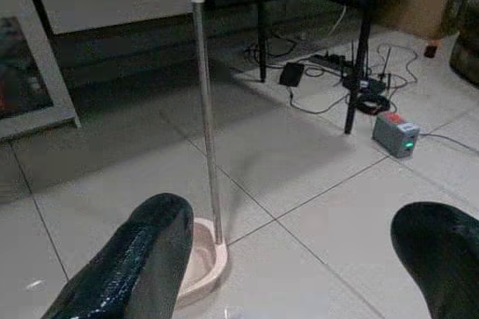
For my lab report, what is the width of the small grey box seen at [398, 134]?
a) 30.7 cm b) 107.4 cm c) 16.4 cm d) 57.4 cm
c) 16.4 cm
